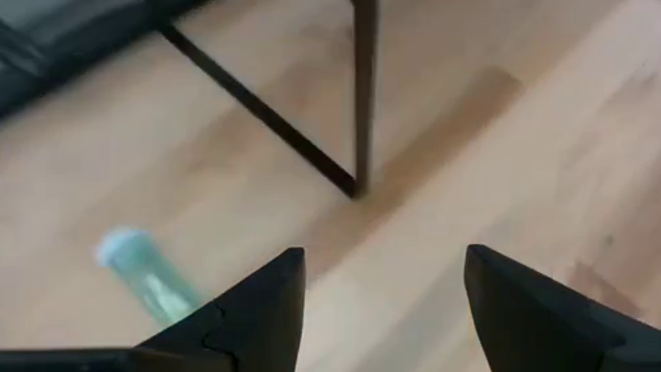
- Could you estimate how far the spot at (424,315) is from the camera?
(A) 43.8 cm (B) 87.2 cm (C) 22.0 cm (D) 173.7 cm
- C
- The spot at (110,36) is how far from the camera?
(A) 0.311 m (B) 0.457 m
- A
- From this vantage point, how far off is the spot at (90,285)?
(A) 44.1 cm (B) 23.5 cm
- B
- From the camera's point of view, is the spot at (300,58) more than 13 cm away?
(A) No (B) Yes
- B
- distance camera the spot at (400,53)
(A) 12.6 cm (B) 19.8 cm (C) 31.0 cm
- C
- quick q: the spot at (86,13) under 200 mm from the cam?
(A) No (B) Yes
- A
